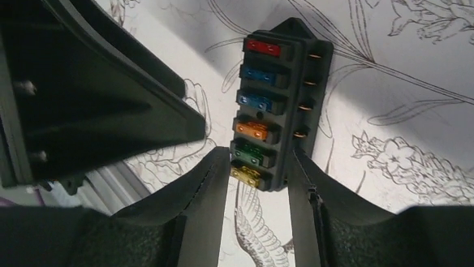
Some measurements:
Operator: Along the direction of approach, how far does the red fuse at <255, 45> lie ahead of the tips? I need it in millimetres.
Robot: Around 58 millimetres to go.
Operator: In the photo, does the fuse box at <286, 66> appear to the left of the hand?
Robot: no
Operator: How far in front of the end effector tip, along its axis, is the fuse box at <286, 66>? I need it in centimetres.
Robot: Roughly 4.7 centimetres.
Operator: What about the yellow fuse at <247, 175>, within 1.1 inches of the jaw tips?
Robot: no
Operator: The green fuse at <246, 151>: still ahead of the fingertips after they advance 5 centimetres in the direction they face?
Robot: no
